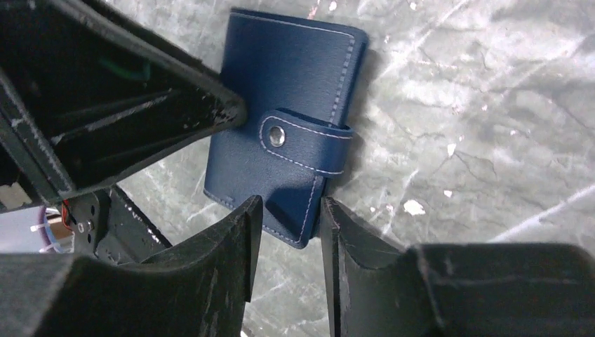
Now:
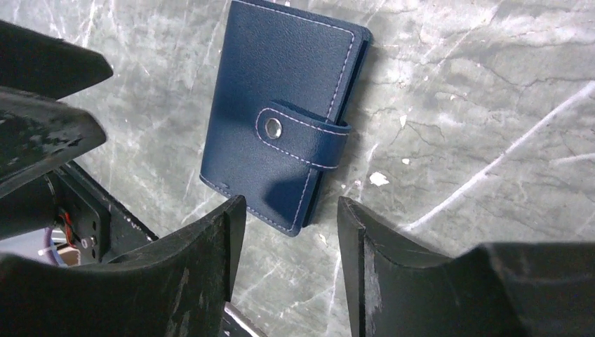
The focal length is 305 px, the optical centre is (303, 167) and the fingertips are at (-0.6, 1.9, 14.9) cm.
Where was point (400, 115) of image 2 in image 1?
[449, 143]
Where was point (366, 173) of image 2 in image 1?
[400, 199]
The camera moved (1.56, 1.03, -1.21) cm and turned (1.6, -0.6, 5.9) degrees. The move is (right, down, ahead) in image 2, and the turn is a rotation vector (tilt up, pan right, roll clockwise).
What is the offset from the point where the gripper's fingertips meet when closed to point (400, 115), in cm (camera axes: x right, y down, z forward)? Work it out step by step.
Match in image 1: (449, 143)
Lens distortion: small
With the camera's turn undone = (449, 143) rotated by (-1.6, 0.6, -5.9) degrees = (450, 136)
Parallax in x = 450 - 400 = 50 px
Pixels from centre = 450 - 303 = 147 px
Depth = (focal length × move right - pixels from centre × move ahead) / parallax = (305 × 1.56 - 147 × (-1.21)) / 50 = (475.8 - (-177.87)) / 50 = 653.67 / 50 = 13.1 cm
Right of the camera = (x - centre x) × depth / focal length = (400 - 303) × 13.1 / 305 = 4.2 cm
Down from the camera = (y - centre y) × depth / focal length = (115 - 167) × 13.1 / 305 = -2.2 cm
From the fingertips = (right, down, depth) - fingertips = (4.2, -2.2, 13.1) - (-0.6, 1.9, 14.9) = (4.8, -4.1, -1.8) cm
Between the fingers? no
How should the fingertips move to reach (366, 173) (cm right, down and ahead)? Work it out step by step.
Match in image 1: (400, 199)
Lens distortion: small
With the camera's turn undone = (400, 199) rotated by (-1.6, 0.6, -5.9) degrees = (407, 197)
Parallax in x = 407 - 366 = 41 px
Pixels from centre = 407 - 303 = 104 px
Depth = (focal length × move right - pixels from centre × move ahead) / parallax = (305 × 1.56 - 104 × (-1.21)) / 41 = (475.8 - (-125.84)) / 41 = 601.64 / 41 = 14.7 cm
Right of the camera = (x - centre x) × depth / focal length = (366 - 303) × 14.7 / 305 = 3.0 cm
Down from the camera = (y - centre y) × depth / focal length = (173 - 167) × 14.7 / 305 = 0.3 cm
From the fingertips = (right, down, depth) - fingertips = (3.0, 0.3, 14.7) - (-0.6, 1.9, 14.9) = (3.6, -1.6, -0.2) cm
Between the fingers? maybe
